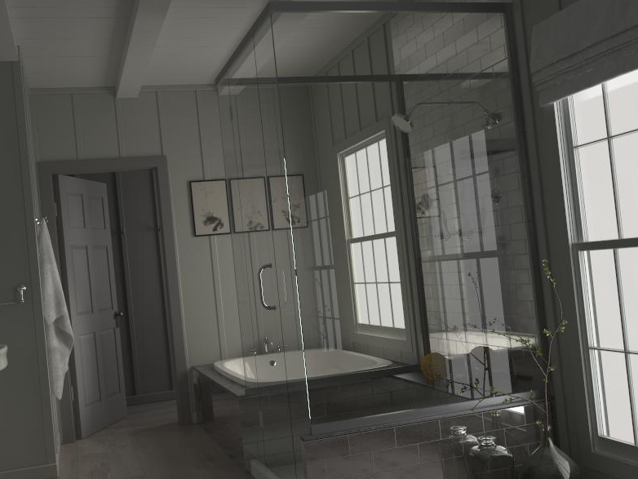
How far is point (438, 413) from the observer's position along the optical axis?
331cm

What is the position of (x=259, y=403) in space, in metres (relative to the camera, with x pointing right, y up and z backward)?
(-0.33, -0.91, -3.96)

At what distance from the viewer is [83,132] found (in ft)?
18.5

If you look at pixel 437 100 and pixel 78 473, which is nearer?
pixel 437 100

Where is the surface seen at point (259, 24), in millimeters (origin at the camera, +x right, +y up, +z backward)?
(-278, 998, -3347)

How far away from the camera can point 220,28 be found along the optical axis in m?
4.70

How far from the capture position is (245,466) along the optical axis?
4213mm

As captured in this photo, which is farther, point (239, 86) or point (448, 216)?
point (239, 86)

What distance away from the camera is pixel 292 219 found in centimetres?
315

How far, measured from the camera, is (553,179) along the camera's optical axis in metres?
3.34

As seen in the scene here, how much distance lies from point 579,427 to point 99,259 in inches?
166

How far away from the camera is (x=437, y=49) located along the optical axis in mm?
3448

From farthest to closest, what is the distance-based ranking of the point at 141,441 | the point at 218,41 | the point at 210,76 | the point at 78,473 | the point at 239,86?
1. the point at 210,76
2. the point at 141,441
3. the point at 218,41
4. the point at 78,473
5. the point at 239,86

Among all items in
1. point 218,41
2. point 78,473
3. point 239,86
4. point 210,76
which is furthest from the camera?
point 210,76

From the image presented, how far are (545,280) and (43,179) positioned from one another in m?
3.85

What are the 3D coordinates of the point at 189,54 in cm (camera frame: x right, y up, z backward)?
(-93, 133, -516)

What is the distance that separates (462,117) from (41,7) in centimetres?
241

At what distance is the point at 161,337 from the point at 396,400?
13.9ft

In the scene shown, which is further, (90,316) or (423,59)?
(90,316)

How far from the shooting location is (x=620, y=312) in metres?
3.05

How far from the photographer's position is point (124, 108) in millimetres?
5765

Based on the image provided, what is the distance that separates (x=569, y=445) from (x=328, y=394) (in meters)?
1.17

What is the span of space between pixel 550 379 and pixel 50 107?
13.7ft
